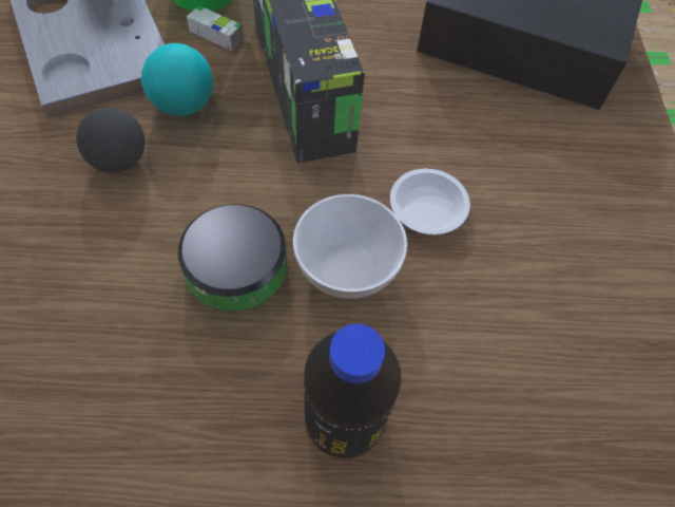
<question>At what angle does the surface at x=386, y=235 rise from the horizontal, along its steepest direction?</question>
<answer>~64 degrees.</answer>
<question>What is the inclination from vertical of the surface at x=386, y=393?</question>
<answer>~32 degrees.</answer>
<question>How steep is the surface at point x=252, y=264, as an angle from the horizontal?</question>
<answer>~0 degrees.</answer>
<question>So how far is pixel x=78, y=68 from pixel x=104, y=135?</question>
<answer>~14.2 cm.</answer>
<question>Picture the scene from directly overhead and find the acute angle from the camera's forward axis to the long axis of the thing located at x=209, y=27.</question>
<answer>~63 degrees.</answer>
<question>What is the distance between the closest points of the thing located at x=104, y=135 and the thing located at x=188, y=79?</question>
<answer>~2.6 cm.</answer>
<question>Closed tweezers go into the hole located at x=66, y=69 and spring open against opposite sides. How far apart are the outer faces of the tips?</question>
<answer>~4.5 cm.</answer>
